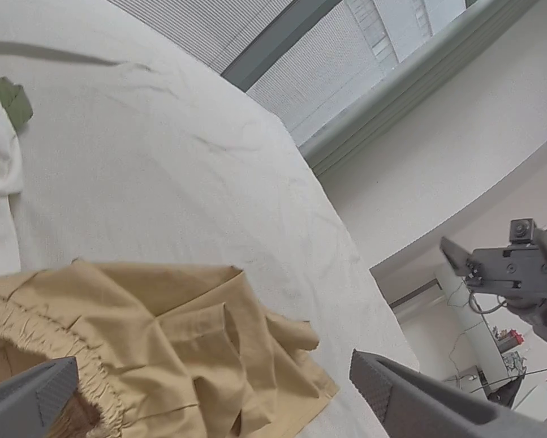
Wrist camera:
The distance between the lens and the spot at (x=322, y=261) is 80.4 cm.
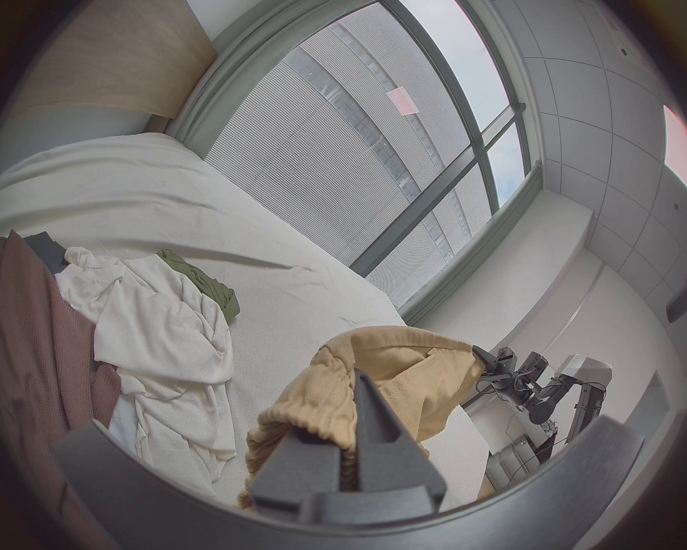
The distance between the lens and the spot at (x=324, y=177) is 112.1 cm.
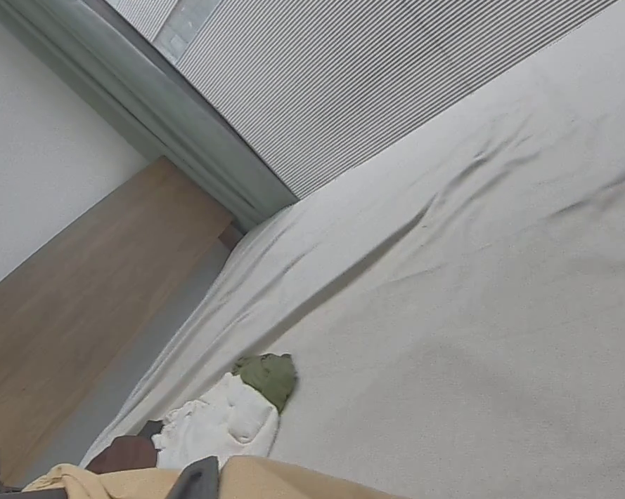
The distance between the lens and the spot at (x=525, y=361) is 28.6 cm.
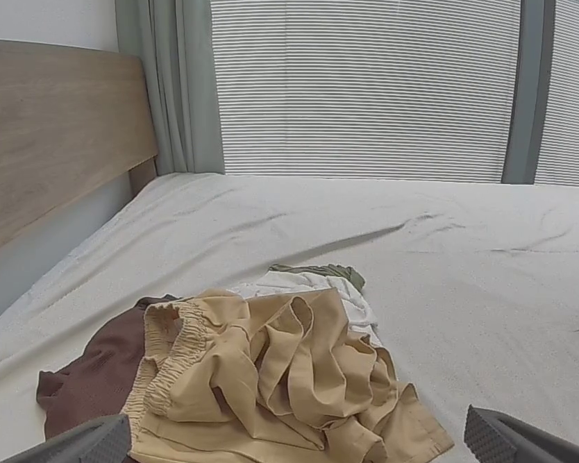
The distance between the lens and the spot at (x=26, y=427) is 33.2 cm.
